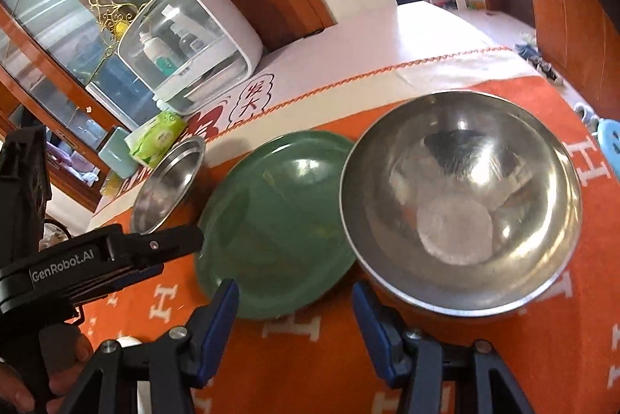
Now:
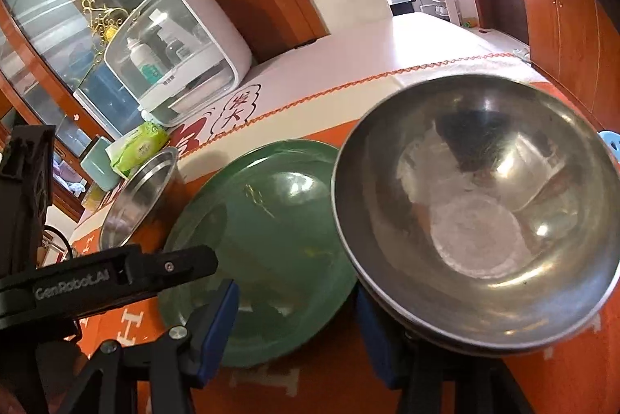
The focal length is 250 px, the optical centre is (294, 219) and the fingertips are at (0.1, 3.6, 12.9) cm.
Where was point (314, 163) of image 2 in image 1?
[324, 151]
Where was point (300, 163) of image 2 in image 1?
[311, 150]
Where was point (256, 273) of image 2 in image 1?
[274, 247]
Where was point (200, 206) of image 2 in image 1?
[225, 190]
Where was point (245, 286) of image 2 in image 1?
[264, 258]
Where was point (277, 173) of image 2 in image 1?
[291, 160]
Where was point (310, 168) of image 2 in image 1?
[320, 155]
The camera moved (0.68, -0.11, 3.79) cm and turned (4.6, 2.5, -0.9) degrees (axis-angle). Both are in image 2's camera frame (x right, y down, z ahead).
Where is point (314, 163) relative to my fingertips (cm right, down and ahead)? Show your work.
In image 1: (324, 151)
Lens distortion: too large to triangulate
Estimated depth ≈ 17.9 cm
Right of the camera = (x - centre x) · depth / focal length = (314 - 294) · 17.9 / 250 = 1.4 cm
Down from the camera = (y - centre y) · depth / focal length = (163 - 219) · 17.9 / 250 = -4.0 cm
From the fingertips = (right, down, depth) - fingertips = (1.4, -4.0, 17.9) - (0.1, 3.6, 12.9) = (1.3, -7.6, 5.0) cm
If I closed now, would that point be between the fingertips? no
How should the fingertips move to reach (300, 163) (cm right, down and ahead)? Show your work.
In image 1: (311, 150)
Lens distortion: small
Without the rotation = (311, 150) rotated by (-4.6, -2.5, 0.9) degrees = (301, 171)
Parallax in y = 171 - 163 = 8 px, too small to triangulate
Estimated depth ≈ 18.8 cm
Right of the camera = (x - centre x) · depth / focal length = (300 - 294) · 18.8 / 250 = 0.5 cm
Down from the camera = (y - centre y) · depth / focal length = (163 - 219) · 18.8 / 250 = -4.2 cm
From the fingertips = (right, down, depth) - fingertips = (0.5, -4.2, 18.8) - (0.1, 3.6, 12.9) = (0.4, -7.8, 5.9) cm
If I closed now, would that point be between the fingertips? no
